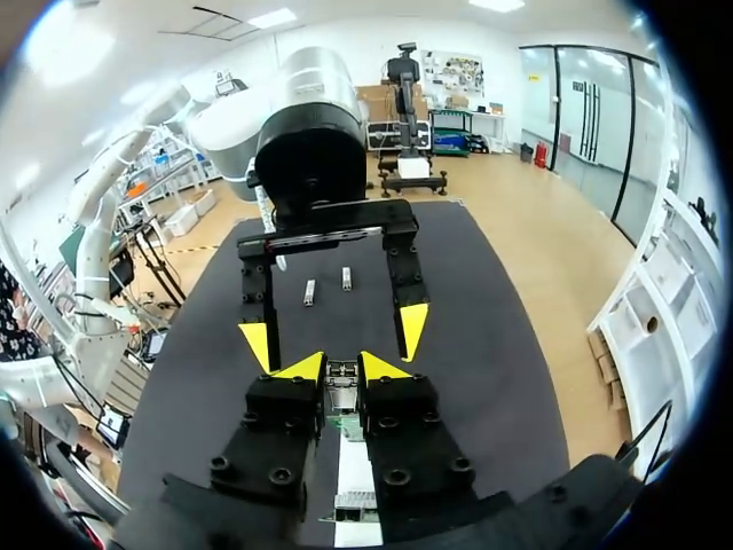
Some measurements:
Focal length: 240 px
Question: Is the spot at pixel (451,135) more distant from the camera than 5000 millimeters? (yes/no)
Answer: No

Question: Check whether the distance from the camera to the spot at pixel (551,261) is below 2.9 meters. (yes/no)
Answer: Yes

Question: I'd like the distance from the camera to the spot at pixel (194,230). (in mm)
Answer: 2466 millimeters

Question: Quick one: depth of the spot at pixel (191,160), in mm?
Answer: 2906 millimeters

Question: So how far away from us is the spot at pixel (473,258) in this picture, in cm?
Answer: 44.2 centimeters

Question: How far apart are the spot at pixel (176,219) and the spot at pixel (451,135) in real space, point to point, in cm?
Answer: 390.9 centimeters

